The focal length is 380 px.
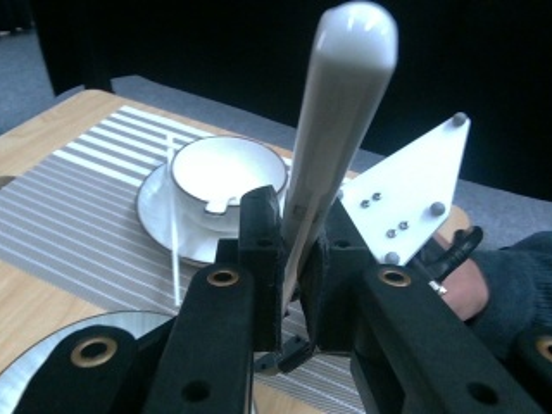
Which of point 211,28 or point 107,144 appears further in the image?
point 211,28

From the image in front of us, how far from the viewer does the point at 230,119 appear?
150.9cm

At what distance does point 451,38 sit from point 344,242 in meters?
1.232

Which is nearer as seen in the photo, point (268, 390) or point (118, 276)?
point (268, 390)

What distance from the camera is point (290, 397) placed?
292mm

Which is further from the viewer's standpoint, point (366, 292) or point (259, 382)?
point (259, 382)

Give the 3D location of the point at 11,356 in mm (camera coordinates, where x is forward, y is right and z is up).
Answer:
(278, -208, -117)

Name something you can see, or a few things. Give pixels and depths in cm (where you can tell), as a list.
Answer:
- spoon [335, 111]
- woven striped mat [49, 225]: 37.6 cm

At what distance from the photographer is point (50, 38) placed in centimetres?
124.6

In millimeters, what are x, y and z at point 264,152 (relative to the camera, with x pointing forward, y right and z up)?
(406, -13, 59)

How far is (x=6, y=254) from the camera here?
34.3 cm

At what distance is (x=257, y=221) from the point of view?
0.300ft

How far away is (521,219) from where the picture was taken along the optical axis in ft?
4.576

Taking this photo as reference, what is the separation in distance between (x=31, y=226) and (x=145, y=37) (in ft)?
4.220

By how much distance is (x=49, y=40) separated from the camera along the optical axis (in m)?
1.248

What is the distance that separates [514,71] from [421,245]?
1.181 metres

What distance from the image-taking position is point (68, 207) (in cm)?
39.8

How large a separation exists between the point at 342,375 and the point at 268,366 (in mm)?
110
